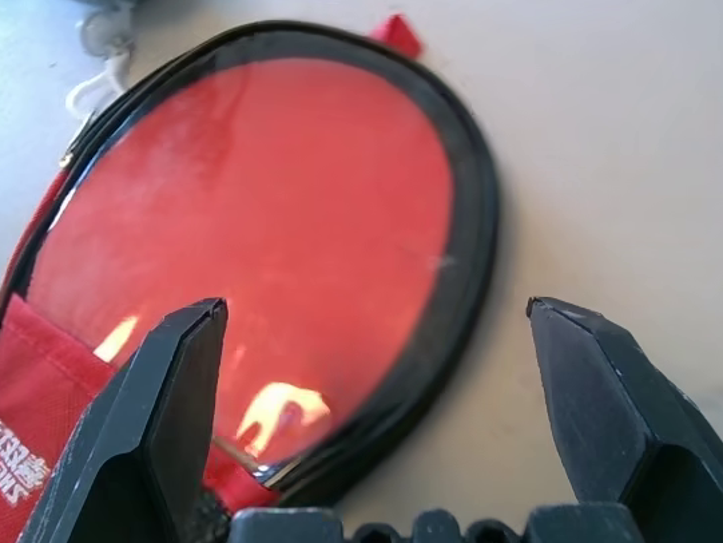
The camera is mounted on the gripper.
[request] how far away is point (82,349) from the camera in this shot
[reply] ~17 centimetres
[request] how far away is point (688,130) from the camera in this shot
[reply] ~18 centimetres
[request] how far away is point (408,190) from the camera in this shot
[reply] ~18 centimetres
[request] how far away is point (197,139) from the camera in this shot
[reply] ~21 centimetres
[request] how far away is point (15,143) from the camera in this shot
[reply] ~24 centimetres
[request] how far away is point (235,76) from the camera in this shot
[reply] ~22 centimetres
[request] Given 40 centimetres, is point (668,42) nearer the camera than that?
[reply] Yes
